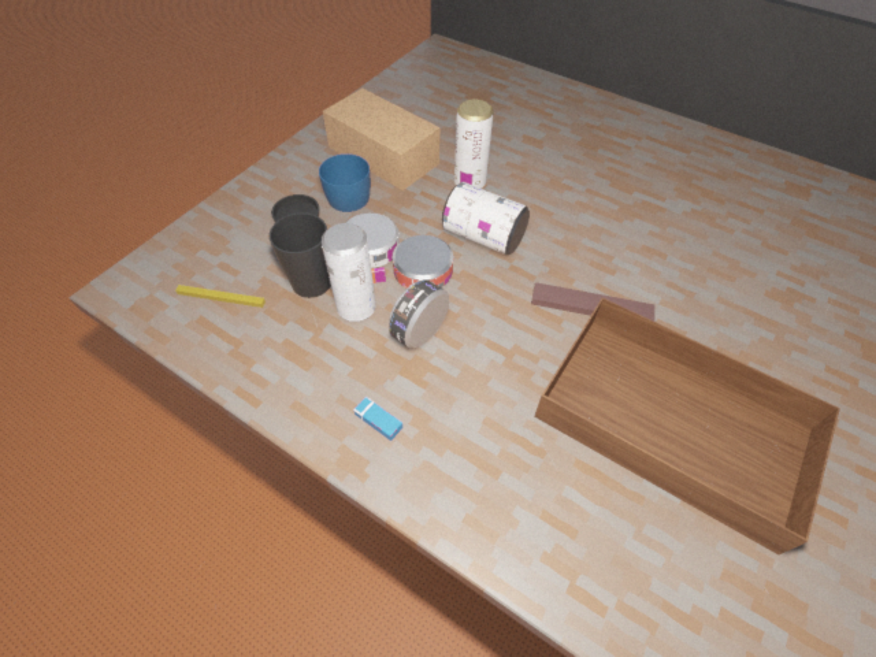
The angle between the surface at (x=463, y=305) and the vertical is 90 deg.
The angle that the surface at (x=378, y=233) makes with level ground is 0 deg.
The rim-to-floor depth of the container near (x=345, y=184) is 2.1 inches.
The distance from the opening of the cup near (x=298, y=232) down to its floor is 3.7 inches.
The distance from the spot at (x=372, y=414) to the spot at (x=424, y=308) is 5.4 inches.
